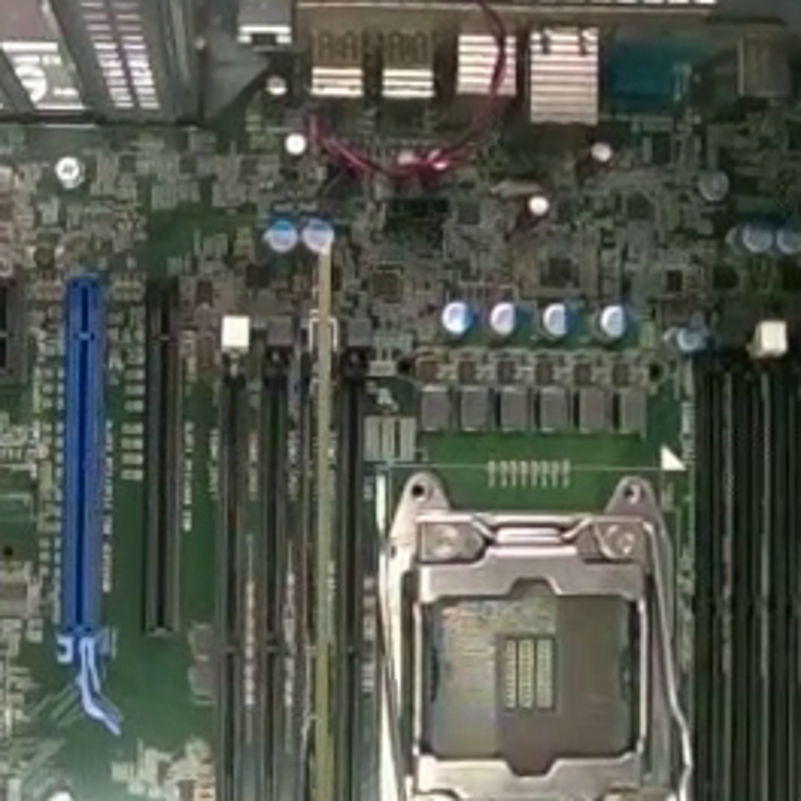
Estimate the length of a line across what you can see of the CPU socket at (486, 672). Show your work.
Actual span ≈ 7.6 cm
Edges: (383, 672), (675, 672)
Apparent span = 675 - 383 = 292 px
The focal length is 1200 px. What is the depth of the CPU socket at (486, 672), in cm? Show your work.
Depth = focal length * actual span / apparent span = 1200 * 7.6 / 292 = 31.2 cm
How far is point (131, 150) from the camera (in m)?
0.31
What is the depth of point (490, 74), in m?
0.29
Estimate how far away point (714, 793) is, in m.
0.31
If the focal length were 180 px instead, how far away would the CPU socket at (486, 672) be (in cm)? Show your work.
Depth = focal length * actual span / apparent span = 180 * 7.6 / 292 = 4.7 cm
